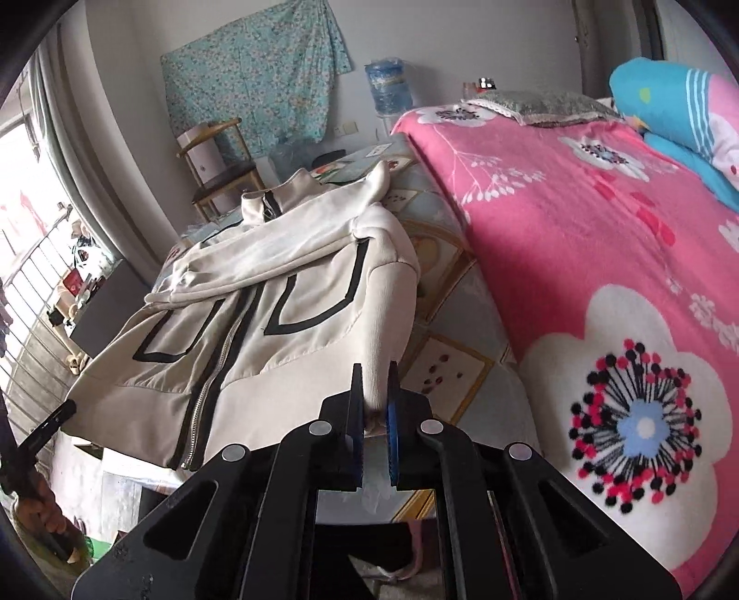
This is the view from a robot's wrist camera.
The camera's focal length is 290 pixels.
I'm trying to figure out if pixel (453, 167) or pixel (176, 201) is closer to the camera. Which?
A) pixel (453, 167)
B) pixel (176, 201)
A)
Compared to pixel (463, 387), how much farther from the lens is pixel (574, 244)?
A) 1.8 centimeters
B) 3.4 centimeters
B)
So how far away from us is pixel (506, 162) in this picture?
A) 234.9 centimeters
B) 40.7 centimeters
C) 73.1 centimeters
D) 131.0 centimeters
B)
